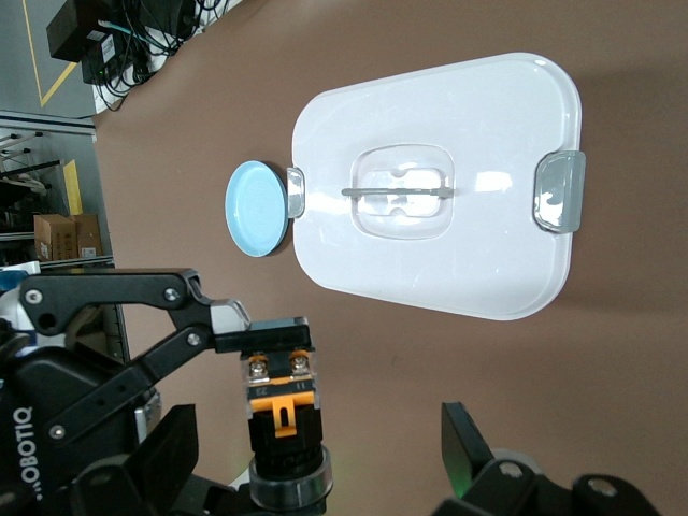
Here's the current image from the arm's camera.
Q1. How much is the distance from the spot at pixel (331, 283) to the orange switch near (278, 401), in cm?
A1. about 32.6 centimeters

Q2. am i right that the orange switch near (278, 401) is further from camera than the spot at pixel (331, 283)
(Y/N)
A2. N

Q3. how far away is the spot at pixel (549, 246) from the camera in this shot
Report lengths in cm.
A3. about 34.5 centimeters

